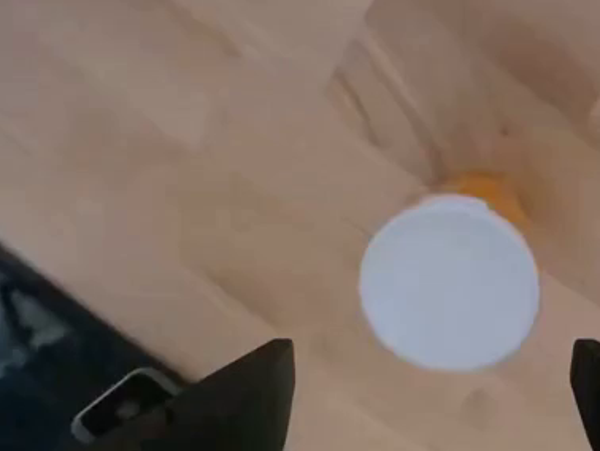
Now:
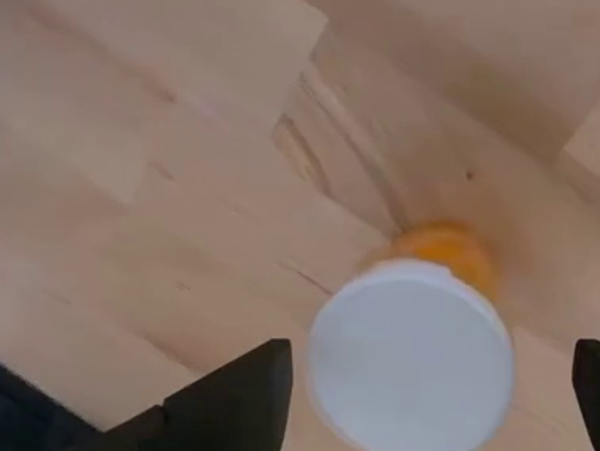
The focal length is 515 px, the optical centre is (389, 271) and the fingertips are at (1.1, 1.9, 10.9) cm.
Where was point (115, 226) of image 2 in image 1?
[181, 172]
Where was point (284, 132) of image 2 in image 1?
[337, 84]
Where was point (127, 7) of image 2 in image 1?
out of view
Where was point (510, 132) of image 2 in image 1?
[544, 91]
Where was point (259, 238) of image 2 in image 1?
[312, 186]
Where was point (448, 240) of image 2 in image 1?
[485, 184]
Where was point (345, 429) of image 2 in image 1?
[392, 340]
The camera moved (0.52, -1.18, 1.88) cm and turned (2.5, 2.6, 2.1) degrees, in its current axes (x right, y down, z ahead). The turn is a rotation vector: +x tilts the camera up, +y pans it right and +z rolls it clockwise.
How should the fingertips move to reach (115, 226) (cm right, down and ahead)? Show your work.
Match in image 1: (181, 172)
Lens distortion: small
With the camera's turn undone = (181, 172) rotated by (-2.5, -2.6, -2.1) degrees = (152, 202)
Parallax in x = 152 − 115 = 37 px
Pixels from centre = 152 − 389 = -237 px
Depth = (focal length × move right − pixels from centre × move ahead) / parallax = (515 × 0.52 − (-237) × 1.88) / 37 = (267.8 − (-445.56)) / 37 = 713.36 / 37 = 19.3 cm
Right of the camera = (x − centre x) × depth / focal length = (115 − 389) × 19.3 / 515 = -10.3 cm
Down from the camera = (y − centre y) × depth / focal length = (226 − 271) × 19.3 / 515 = -1.7 cm
From the fingertips = (right, down, depth) − fingertips = (-10.3, -1.7, 19.3) − (1.1, 1.9, 10.9) = (-11.4, -3.6, 8.4) cm
Is that point where the fingertips would close? no
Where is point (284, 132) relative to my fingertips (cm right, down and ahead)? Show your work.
Match in image 1: (337, 84)
Lens distortion: small
With the camera's turn undone = (337, 84) rotated by (-2.5, -2.6, -2.1) degrees = (308, 110)
Parallax in x = 308 − 284 = 24 px
Pixels from centre = 308 − 389 = -81 px
Depth = (focal length × move right − pixels from centre × move ahead) / parallax = (515 × 0.52 − (-81) × 1.88) / 24 = (267.8 − (-152.28)) / 24 = 420.08 / 24 = 17.5 cm
Right of the camera = (x − centre x) × depth / focal length = (284 − 389) × 17.5 / 515 = -3.6 cm
Down from the camera = (y − centre y) × depth / focal length = (132 − 271) × 17.5 / 515 = -4.7 cm
From the fingertips = (right, down, depth) − fingertips = (-3.6, -4.7, 17.5) − (1.1, 1.9, 10.9) = (-4.7, -6.6, 6.6) cm
Is that point where the fingertips would close? no
